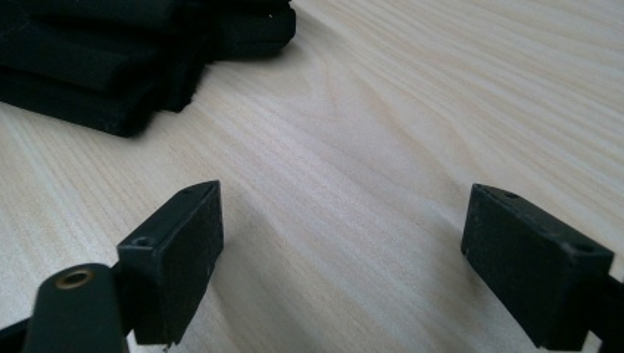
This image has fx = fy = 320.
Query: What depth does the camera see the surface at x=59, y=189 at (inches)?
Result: 4.6 inches
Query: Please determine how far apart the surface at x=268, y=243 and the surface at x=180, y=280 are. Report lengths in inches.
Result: 1.7 inches
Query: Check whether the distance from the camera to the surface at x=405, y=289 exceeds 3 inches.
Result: Yep
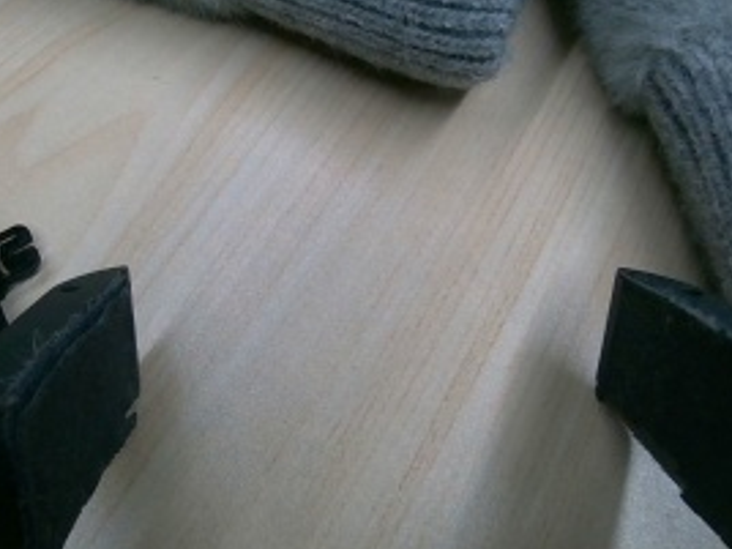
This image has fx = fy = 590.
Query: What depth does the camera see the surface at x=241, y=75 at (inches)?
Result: 5.3 inches
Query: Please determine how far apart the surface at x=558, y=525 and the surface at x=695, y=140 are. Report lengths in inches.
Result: 3.1 inches
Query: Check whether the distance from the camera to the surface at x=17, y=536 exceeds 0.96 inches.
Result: Yep
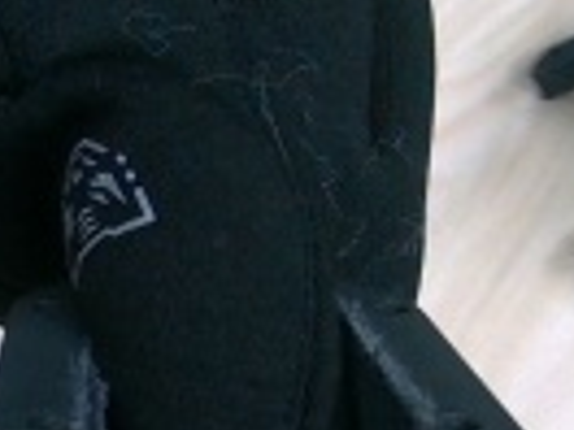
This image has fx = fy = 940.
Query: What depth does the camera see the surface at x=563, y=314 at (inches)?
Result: 14.2 inches
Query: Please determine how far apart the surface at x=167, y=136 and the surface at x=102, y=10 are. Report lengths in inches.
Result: 1.0 inches
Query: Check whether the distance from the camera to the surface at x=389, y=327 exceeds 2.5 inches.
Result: Yep
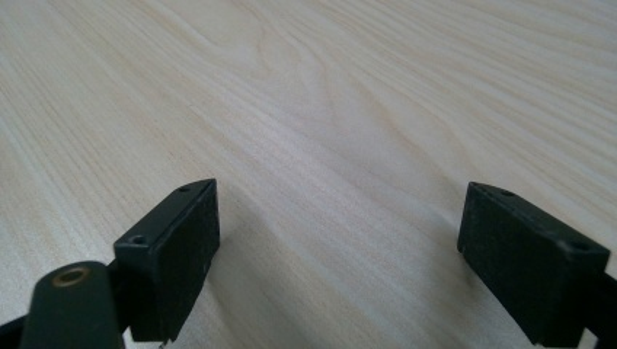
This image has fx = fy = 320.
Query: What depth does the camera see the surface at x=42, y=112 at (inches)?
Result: 5.2 inches
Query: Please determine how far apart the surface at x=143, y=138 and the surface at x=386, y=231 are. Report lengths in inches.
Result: 3.9 inches
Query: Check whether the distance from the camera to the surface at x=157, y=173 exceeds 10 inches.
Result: Nope
